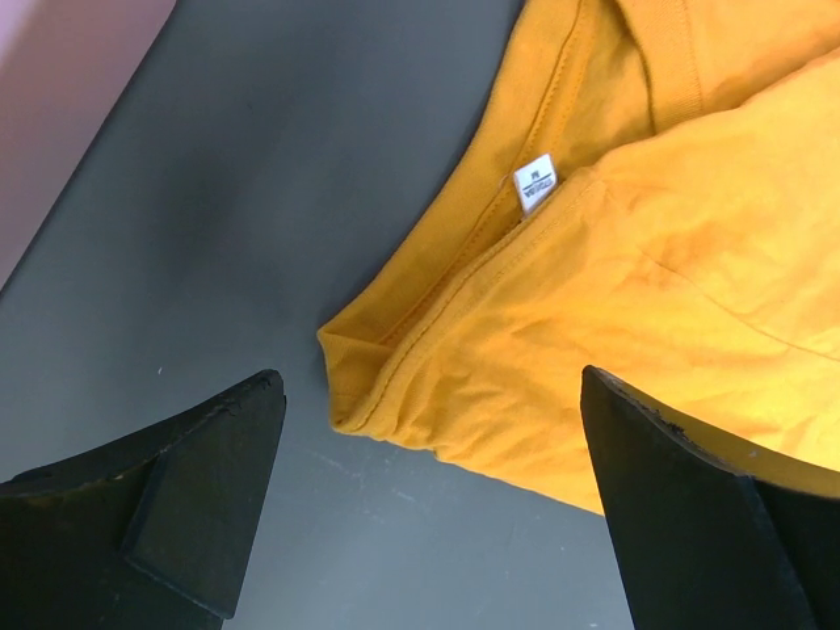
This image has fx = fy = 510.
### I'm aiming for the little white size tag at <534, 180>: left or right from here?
Right.

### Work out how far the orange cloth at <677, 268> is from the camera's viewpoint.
199 mm.

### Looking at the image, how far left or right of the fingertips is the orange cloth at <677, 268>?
Right: 97 mm.

